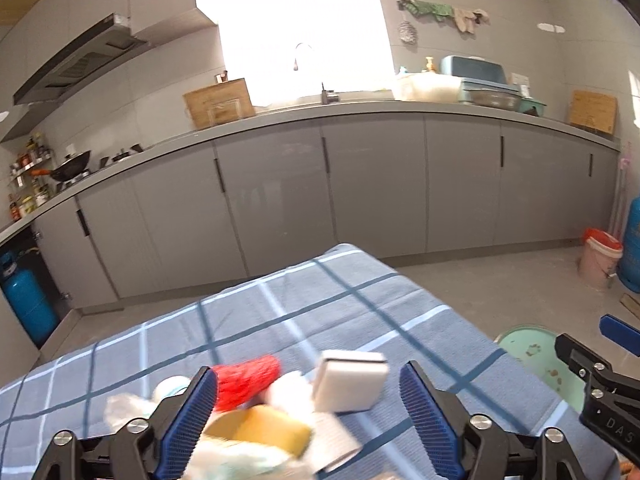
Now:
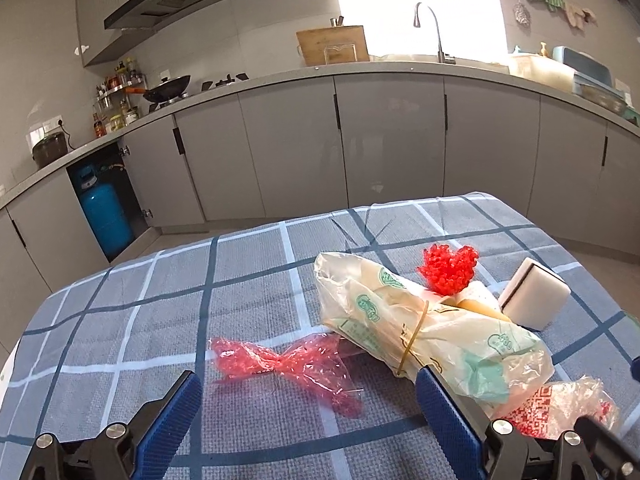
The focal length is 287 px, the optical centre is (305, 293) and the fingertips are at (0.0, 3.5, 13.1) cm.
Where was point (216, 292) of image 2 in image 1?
[94, 401]
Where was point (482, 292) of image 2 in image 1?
[292, 386]
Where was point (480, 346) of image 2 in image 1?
[214, 472]
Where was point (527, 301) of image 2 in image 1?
[328, 394]
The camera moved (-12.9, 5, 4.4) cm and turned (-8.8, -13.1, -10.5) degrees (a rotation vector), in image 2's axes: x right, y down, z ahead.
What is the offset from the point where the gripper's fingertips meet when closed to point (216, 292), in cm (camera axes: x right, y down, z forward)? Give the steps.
Match in image 1: (94, 401)
Lens distortion: too large to triangulate
Estimated depth ≈ 32.3 cm
Right of the camera ≈ -10.5 cm
Down from the camera ≈ -0.1 cm
Offset = (right, down, depth) - fingertips = (-10.5, -0.1, 32.3) - (0.0, 3.5, 13.1) = (-10.5, -3.6, 19.2) cm
Between the fingers? no
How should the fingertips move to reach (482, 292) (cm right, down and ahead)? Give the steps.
Match in image 1: (292, 386)
Lens distortion: too large to triangulate
Estimated depth ≈ 23.4 cm
Right of the camera ≈ 16.7 cm
Down from the camera ≈ 0.0 cm
Offset = (right, down, depth) - fingertips = (16.7, 0.0, 23.4) - (0.0, 3.5, 13.1) = (16.7, -3.5, 10.3) cm
Between the fingers? no
